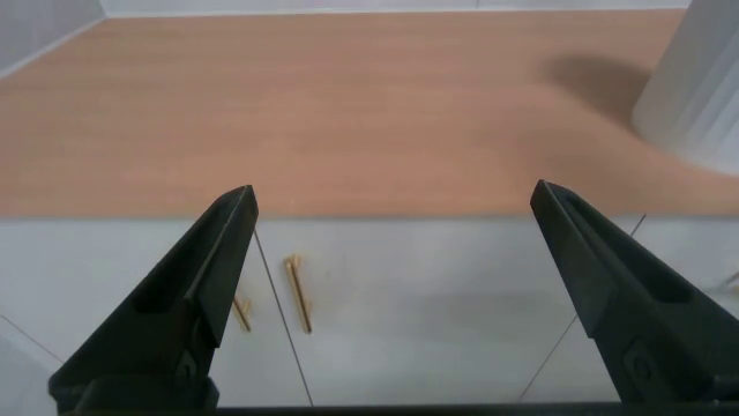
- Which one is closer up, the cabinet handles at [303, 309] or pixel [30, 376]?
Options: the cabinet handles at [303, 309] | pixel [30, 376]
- the cabinet handles at [303, 309]
